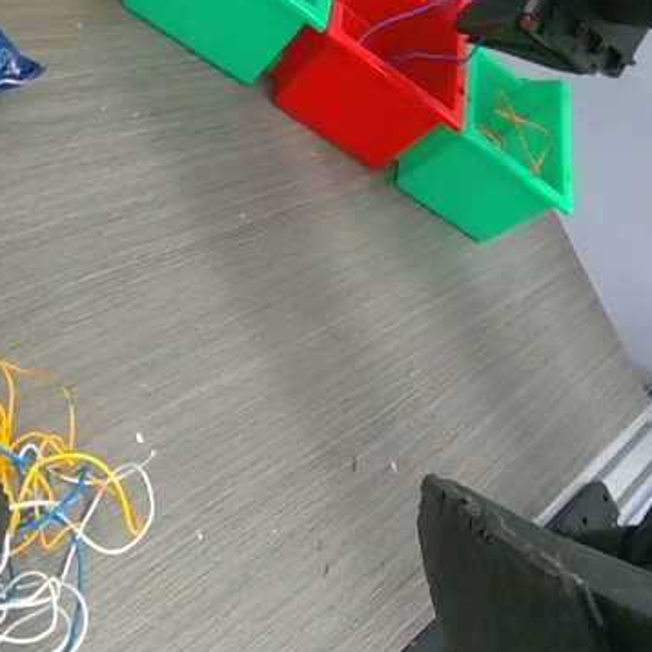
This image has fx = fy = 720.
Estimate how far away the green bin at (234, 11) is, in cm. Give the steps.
True span ≈ 11.6 cm
Edge pixels: (150, 22), (326, 22)
Span in the image = 326 − 150 = 176 px
Depth = focal length × true span / span in the image = 720 × 11.6 / 176 = 47.5 cm
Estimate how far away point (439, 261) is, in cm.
56.6
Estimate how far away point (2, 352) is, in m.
0.36
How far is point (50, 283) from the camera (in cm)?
38.0
